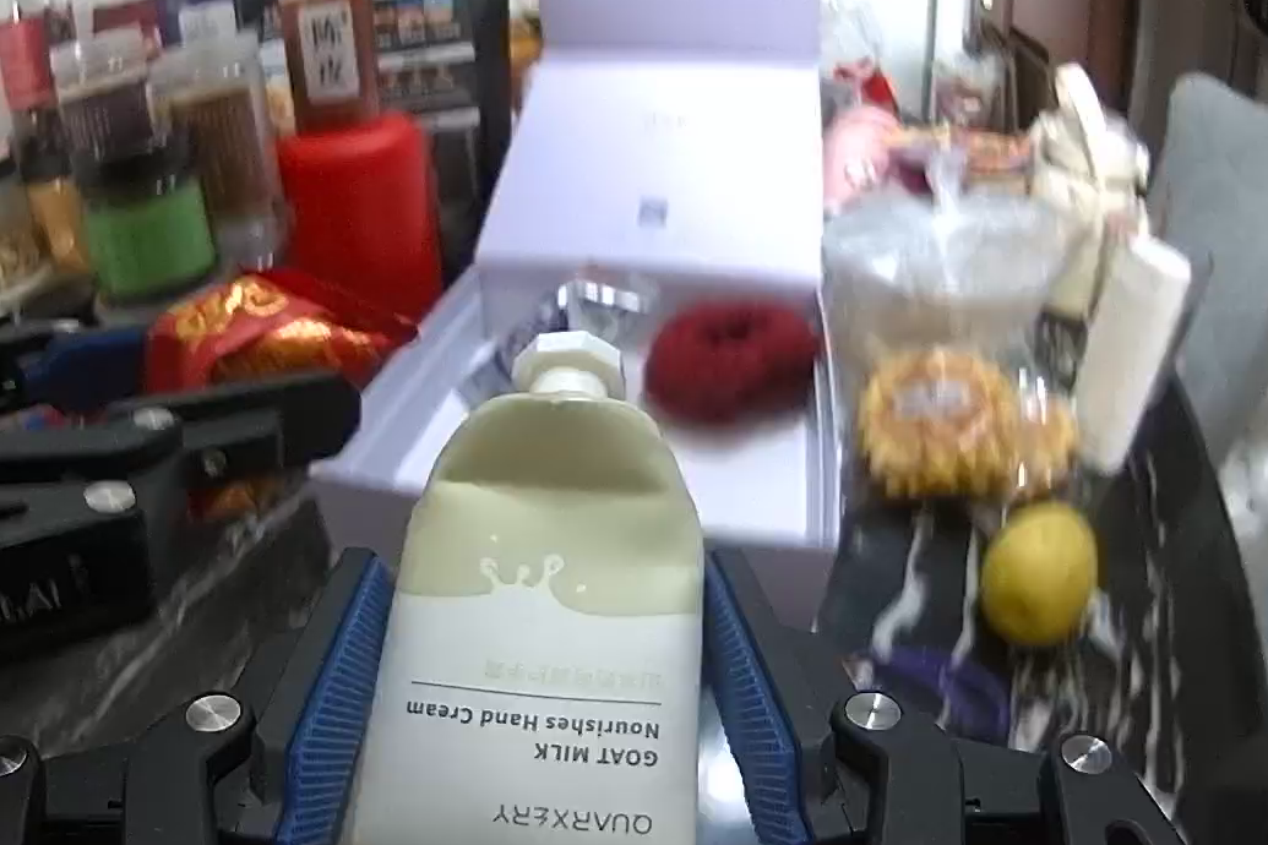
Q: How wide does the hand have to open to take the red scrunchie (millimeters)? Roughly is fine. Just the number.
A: 94
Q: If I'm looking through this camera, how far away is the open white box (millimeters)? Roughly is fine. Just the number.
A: 510
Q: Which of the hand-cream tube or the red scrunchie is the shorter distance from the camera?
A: hand-cream tube
